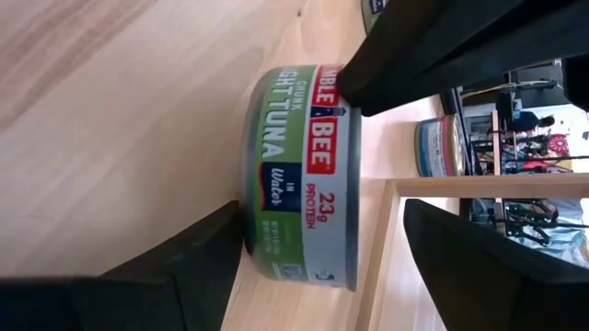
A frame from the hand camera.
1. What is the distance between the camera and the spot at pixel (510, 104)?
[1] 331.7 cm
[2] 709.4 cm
1
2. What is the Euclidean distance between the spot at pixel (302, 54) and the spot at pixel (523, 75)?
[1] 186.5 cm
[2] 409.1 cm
2
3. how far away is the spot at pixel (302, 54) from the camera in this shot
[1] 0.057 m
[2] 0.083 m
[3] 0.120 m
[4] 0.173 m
4
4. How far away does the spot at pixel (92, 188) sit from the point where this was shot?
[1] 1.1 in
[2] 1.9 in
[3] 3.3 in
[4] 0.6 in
3
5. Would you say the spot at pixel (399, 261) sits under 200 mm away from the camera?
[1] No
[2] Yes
1
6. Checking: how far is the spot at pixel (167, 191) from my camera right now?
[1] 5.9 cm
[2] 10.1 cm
2
